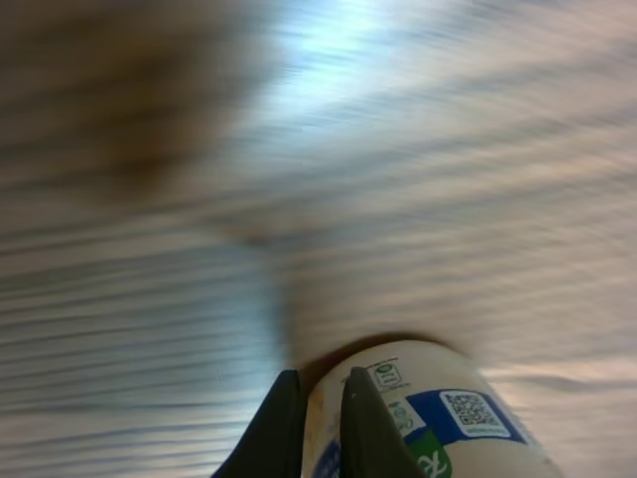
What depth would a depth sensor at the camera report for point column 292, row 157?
110 mm
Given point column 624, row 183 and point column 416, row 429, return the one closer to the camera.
point column 416, row 429
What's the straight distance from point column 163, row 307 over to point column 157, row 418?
41 mm
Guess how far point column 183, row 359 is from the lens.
126 mm
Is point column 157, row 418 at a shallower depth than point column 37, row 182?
no
